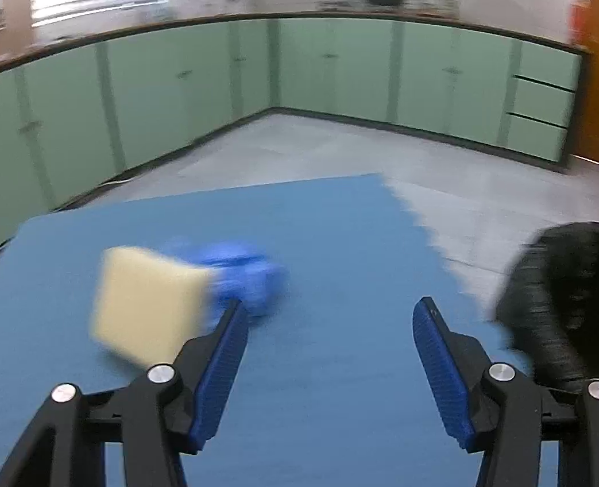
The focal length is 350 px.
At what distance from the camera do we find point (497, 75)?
158.0cm

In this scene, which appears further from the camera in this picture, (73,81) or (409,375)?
(73,81)

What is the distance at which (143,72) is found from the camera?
1.496 metres

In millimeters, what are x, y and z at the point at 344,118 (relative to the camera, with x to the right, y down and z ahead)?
(299, -849, 2277)

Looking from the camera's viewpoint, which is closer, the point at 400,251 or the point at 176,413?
the point at 176,413

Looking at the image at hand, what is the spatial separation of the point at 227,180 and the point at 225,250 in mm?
1396

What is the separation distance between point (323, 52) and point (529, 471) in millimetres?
2425

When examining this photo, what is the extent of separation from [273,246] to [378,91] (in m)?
1.989

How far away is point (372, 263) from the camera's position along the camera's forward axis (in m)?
0.347

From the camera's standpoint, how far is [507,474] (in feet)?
0.146

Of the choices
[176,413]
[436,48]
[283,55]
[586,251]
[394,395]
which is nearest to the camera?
[176,413]

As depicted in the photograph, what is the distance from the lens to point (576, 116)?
4.674 feet

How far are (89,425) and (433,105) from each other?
220.4 cm

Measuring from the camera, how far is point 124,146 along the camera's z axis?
1.582 meters

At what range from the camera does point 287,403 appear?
231mm

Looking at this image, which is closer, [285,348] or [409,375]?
[409,375]

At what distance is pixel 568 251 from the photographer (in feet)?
1.088

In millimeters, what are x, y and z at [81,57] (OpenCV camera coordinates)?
(-995, -786, 1181)

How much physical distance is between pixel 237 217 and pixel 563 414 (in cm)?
39.8

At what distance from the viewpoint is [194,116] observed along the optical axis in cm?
190.1

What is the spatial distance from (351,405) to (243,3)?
306.6cm

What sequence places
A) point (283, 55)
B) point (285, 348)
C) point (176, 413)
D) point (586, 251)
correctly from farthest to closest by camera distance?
point (283, 55) → point (586, 251) → point (285, 348) → point (176, 413)

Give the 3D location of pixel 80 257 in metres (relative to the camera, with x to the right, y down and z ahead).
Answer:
(-0.264, 0.022, 0.365)
